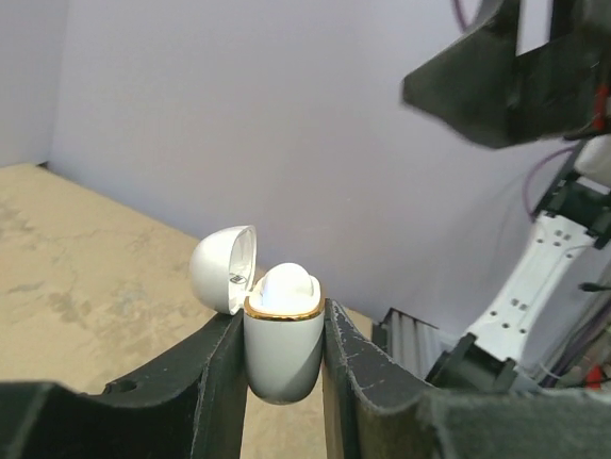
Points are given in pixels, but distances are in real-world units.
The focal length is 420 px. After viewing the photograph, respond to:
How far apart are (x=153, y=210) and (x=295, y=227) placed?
28.5cm

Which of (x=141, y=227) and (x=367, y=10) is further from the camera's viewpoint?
(x=141, y=227)

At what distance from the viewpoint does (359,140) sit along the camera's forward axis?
27.10 inches

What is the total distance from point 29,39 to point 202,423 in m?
0.809

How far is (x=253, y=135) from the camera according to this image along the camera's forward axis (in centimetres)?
72.4

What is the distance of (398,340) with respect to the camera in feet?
2.284

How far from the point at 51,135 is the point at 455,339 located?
2.838 ft

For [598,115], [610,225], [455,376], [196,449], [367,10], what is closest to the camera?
[196,449]

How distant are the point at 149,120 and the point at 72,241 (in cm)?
26.6

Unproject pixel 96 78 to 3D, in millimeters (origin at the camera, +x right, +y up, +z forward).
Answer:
(-376, 272, 752)

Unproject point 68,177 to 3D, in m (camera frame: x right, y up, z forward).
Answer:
(-0.474, 0.104, 0.832)

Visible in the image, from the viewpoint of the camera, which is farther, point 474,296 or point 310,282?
point 474,296

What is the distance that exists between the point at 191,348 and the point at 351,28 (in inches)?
25.29

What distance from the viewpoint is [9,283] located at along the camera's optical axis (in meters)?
0.489

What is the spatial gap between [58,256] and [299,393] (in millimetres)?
567

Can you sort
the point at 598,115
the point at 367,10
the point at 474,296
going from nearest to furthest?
the point at 598,115 → the point at 367,10 → the point at 474,296

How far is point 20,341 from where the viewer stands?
42.5 centimetres

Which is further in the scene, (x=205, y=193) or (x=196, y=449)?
(x=205, y=193)

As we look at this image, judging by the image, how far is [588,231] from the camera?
48.3cm

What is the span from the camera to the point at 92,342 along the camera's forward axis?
45.9 cm

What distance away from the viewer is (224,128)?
0.730 m

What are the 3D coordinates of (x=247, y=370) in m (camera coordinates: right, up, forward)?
(-0.016, -0.039, 0.114)

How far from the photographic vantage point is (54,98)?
2.526 ft
